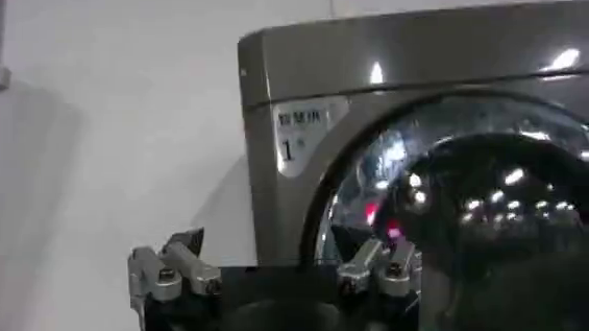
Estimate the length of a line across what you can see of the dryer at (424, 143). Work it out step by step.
Actual size: about 37.8 cm
Edges: (411, 12), (433, 234)
Apparent size = sqrt((433 - 411)^2 + (234 - 12)^2) = 223 px
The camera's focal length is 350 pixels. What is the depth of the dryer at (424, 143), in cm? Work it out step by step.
Distance from the camera = focal length * actual size / apparent size = 350 * 37.8 / 223 = 59.3 cm
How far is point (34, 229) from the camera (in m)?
1.433
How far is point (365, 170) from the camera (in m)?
0.542
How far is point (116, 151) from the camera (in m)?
1.508
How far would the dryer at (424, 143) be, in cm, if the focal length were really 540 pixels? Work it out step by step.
Distance from the camera = focal length * actual size / apparent size = 540 * 37.8 / 223 = 91.5 cm
